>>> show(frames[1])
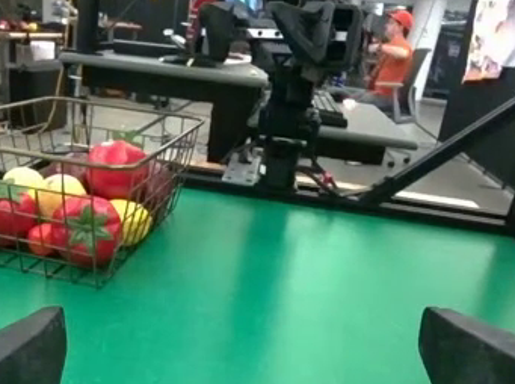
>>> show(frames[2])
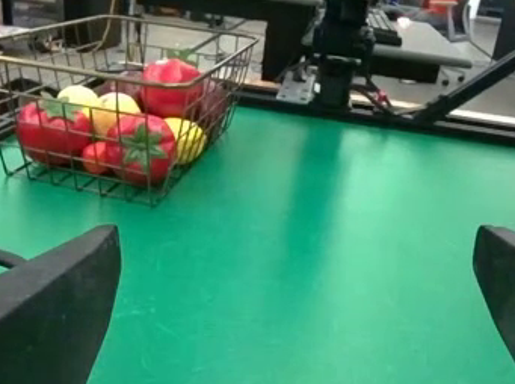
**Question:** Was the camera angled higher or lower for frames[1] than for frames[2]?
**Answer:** higher

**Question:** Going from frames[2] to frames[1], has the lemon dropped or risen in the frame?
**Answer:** dropped

